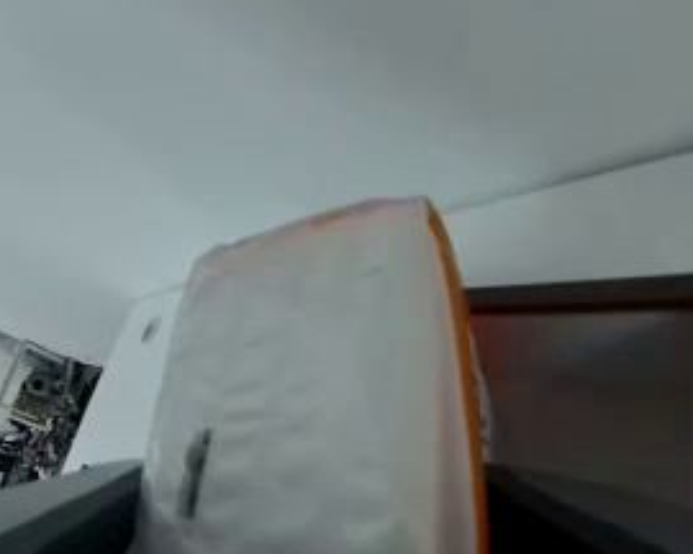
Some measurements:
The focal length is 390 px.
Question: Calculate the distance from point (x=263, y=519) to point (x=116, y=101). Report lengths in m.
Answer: 0.349

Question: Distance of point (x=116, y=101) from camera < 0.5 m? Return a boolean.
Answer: true

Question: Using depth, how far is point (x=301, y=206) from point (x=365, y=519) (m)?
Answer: 0.335

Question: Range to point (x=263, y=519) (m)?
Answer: 0.068

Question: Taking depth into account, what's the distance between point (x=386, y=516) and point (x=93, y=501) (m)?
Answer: 0.063

